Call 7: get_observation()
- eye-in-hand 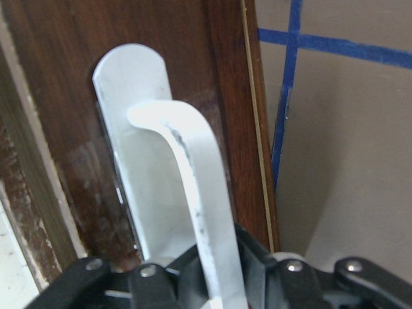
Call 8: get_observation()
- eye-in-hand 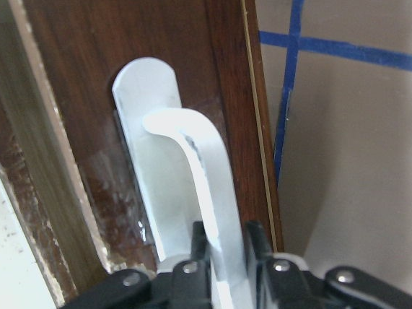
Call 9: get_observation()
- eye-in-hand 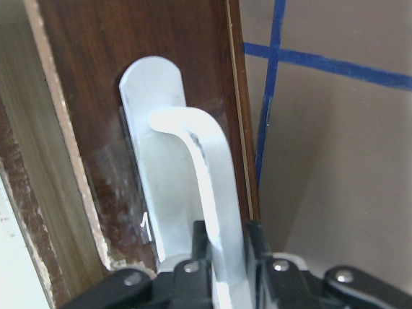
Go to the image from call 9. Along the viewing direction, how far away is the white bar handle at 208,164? around 12.4 centimeters
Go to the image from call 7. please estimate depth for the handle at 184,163 around 11.0 centimeters
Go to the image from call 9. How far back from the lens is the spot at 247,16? around 27.9 centimeters
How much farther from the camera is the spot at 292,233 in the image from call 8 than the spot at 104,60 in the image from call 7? 19.8 centimeters
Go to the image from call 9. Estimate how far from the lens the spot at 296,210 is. around 31.2 centimeters
